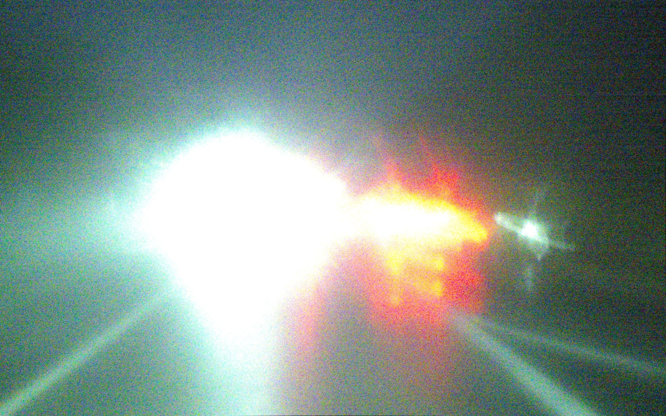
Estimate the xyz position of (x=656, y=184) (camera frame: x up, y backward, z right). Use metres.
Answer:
(0.61, -37.69, 10.33)

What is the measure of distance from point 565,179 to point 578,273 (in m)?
2.57

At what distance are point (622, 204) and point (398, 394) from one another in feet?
106

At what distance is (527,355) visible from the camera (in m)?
10.5

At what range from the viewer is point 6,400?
7926mm

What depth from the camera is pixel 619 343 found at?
1128cm

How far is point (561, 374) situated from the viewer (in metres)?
9.06

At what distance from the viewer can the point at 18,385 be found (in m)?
8.37

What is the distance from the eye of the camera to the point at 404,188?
1376 inches

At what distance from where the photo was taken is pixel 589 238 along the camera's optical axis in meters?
32.5

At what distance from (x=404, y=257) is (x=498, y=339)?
23.5 meters

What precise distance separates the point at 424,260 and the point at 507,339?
23571 millimetres

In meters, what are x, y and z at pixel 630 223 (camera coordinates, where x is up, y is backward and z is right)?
(-0.60, -35.87, 9.06)

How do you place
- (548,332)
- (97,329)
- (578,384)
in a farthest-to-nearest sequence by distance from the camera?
(548,332)
(97,329)
(578,384)

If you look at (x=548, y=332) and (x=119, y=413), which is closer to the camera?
(x=119, y=413)

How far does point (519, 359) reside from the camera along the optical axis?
34.5 feet

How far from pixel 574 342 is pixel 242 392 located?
434 cm

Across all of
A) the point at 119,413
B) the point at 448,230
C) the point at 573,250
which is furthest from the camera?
the point at 448,230

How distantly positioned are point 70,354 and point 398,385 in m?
3.04

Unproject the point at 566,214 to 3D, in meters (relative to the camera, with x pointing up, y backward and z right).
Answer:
(-0.29, -32.47, 6.44)

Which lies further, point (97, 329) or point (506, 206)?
point (506, 206)

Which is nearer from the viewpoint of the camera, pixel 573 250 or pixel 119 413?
pixel 119 413

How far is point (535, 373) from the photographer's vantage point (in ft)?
31.6
